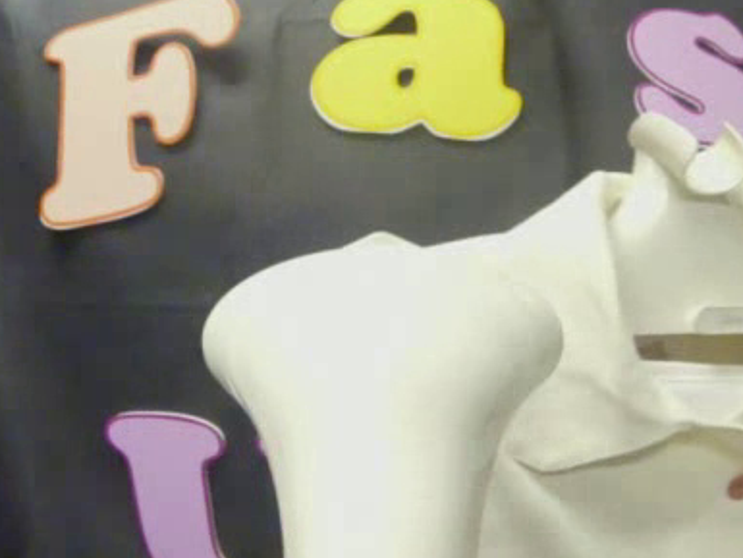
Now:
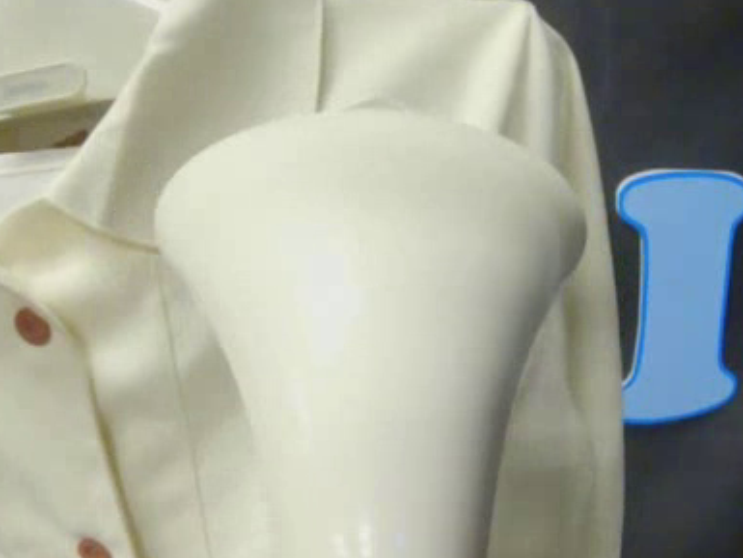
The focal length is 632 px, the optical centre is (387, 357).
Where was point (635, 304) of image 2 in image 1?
out of view
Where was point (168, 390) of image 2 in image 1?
out of view
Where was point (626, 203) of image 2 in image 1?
out of view
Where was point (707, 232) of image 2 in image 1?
out of view
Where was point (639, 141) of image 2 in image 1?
out of view
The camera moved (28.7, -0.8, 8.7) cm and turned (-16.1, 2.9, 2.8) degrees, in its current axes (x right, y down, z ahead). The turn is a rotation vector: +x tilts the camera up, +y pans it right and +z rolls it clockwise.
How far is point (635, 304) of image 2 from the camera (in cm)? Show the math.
Match in image 1: out of view, so can't triangulate
Depth by eye ~ 60.7 cm
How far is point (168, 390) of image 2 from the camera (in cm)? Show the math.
Match in image 1: out of view, so can't triangulate
Depth by eye ~ 20.9 cm
